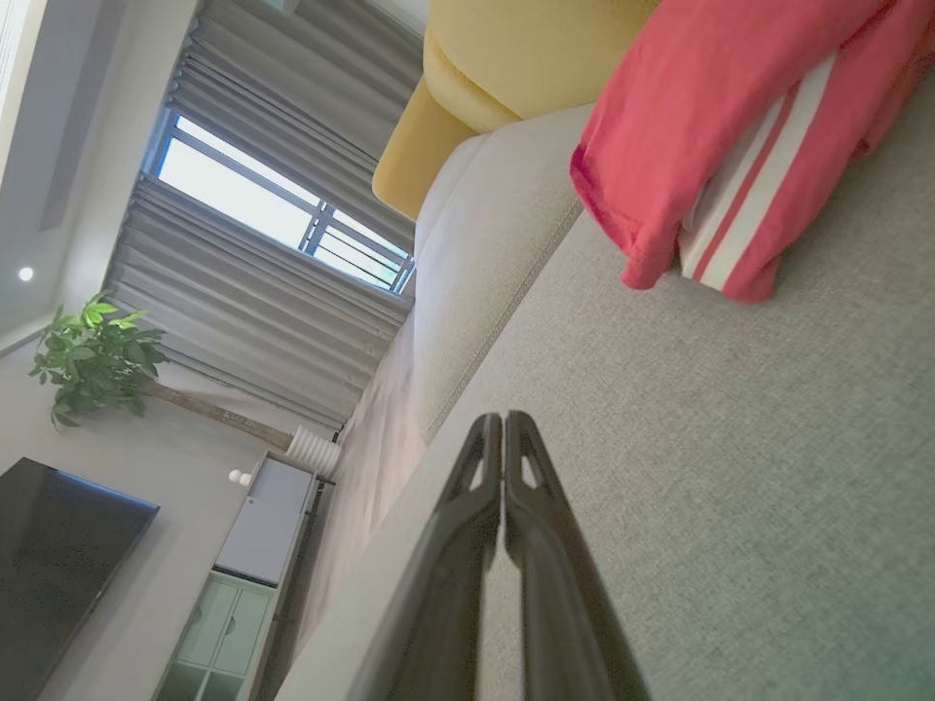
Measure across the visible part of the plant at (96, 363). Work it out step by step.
Physical size ≈ 72.7 cm
Edge pixels: (70, 426), (116, 317)
Size in pixels = √((116 - 70)² + (426 - 317)²) = 118 px
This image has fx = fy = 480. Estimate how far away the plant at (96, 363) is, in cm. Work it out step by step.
Depth = focal length · physical size / size in pixels = 480 · 72.7 / 118 = 295.7 cm
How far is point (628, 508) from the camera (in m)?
0.192
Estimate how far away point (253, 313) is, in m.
3.767
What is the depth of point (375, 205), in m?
3.519
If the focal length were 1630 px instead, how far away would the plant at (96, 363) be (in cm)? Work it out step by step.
Depth = focal length · physical size / size in pixels = 1630 · 72.7 / 118 = 1004.2 cm
